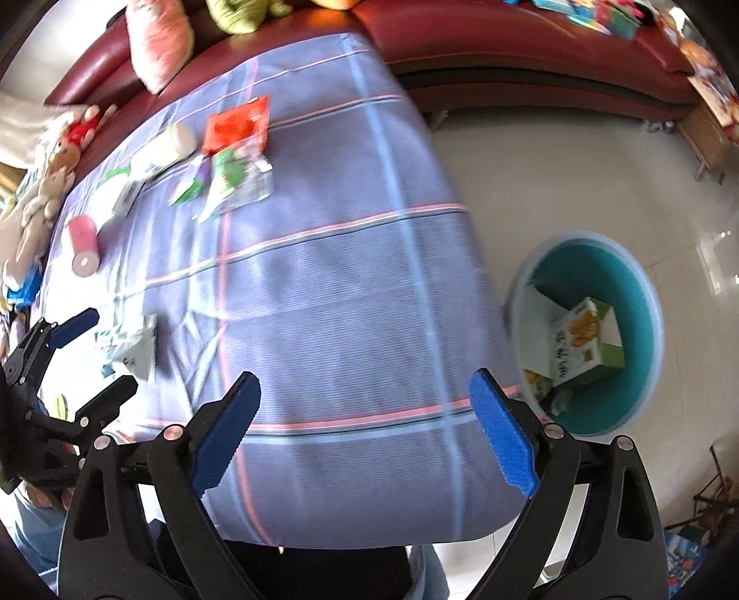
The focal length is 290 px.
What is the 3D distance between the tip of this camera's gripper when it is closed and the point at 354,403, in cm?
6.4

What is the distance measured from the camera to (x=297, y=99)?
0.28 m

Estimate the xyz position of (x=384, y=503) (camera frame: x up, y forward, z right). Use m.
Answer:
(-0.142, 0.160, 0.014)

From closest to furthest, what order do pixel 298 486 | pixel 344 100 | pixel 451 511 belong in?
pixel 451 511 < pixel 298 486 < pixel 344 100

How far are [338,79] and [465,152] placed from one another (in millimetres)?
644

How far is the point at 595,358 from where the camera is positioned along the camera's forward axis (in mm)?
245

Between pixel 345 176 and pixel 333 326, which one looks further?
pixel 345 176

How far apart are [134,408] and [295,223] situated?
0.26 meters

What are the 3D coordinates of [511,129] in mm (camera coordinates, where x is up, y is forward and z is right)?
(605, 782, 524)

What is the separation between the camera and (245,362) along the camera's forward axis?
0.20 metres

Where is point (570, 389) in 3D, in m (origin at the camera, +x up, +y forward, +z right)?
(-0.124, 0.302, 0.282)

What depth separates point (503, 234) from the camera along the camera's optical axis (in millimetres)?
700

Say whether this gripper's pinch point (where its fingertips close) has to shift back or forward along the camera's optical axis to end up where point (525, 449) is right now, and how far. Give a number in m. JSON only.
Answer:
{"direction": "back", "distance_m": 0.067}

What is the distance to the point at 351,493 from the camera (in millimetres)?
166

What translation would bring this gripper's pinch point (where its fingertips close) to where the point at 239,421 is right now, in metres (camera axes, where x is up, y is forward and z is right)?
(-0.007, -0.042, -0.045)

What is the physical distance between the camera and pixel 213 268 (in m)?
0.23

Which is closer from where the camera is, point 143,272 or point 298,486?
point 298,486

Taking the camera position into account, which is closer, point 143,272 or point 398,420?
point 398,420

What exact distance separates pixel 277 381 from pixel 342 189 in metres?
0.16

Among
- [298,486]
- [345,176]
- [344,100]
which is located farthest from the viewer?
[344,100]

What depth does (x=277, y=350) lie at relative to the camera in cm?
20.1

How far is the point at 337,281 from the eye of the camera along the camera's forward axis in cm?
20.8

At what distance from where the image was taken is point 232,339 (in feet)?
0.69

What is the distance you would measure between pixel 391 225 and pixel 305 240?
0.229ft

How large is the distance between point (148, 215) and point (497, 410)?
1.331 feet

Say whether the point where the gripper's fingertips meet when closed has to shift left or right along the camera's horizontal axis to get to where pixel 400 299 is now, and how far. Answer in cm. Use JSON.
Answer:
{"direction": "right", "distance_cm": 2.4}

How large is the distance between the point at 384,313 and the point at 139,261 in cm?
29.4
